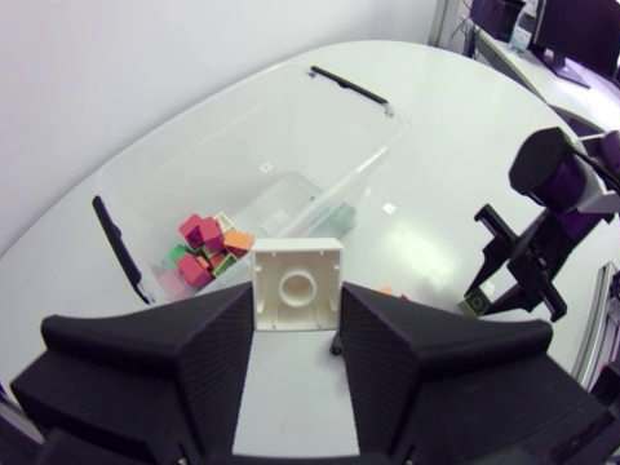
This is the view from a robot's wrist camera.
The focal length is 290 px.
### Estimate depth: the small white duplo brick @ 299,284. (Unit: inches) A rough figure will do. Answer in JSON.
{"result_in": 4}

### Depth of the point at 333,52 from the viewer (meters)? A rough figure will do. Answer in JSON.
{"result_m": 0.68}

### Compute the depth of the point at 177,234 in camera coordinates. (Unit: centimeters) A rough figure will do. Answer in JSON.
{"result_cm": 35}

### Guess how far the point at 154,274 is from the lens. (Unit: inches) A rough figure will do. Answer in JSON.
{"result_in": 8}

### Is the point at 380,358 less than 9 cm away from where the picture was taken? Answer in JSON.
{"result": true}

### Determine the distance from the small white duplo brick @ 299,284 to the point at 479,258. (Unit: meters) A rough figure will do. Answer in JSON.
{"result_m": 0.38}

